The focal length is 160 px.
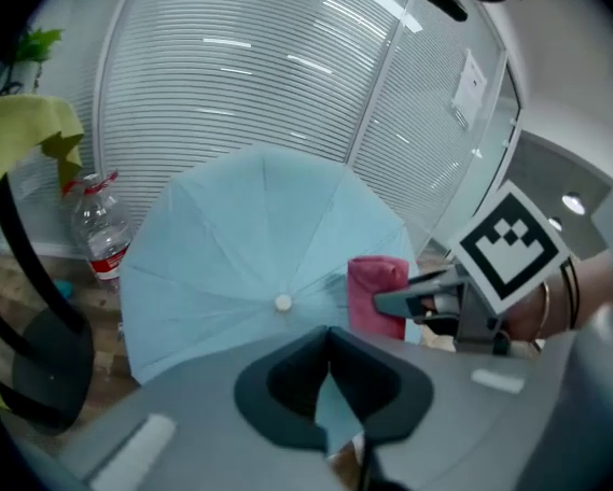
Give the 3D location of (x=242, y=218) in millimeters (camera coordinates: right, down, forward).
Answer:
(-106, -46, 263)

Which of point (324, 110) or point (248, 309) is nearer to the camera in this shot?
point (248, 309)

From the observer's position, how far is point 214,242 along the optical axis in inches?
9.50

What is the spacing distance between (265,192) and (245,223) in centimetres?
7.4

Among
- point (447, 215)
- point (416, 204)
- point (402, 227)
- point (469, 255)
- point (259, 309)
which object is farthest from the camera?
point (447, 215)

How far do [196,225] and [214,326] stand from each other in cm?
16.7

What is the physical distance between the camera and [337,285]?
0.808 feet

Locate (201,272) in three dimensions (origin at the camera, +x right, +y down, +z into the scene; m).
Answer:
(-0.158, 0.041, 0.225)

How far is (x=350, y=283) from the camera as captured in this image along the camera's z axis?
20.2 cm

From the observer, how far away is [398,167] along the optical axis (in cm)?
77.9

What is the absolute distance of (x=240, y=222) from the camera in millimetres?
259

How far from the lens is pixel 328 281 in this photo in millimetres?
242

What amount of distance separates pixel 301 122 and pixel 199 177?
0.464m

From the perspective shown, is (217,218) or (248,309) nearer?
(248,309)

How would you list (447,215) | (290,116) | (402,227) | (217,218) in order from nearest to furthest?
(217,218)
(402,227)
(290,116)
(447,215)

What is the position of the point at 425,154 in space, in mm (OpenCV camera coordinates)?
(708, -561, 759)

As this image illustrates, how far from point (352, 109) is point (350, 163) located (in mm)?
239

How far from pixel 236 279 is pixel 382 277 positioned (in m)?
0.194

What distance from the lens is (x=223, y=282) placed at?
0.720ft

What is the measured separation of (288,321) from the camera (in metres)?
0.203

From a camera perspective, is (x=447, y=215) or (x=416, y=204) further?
(x=447, y=215)

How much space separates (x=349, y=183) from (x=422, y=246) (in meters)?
1.430

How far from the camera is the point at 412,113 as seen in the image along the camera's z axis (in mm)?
588
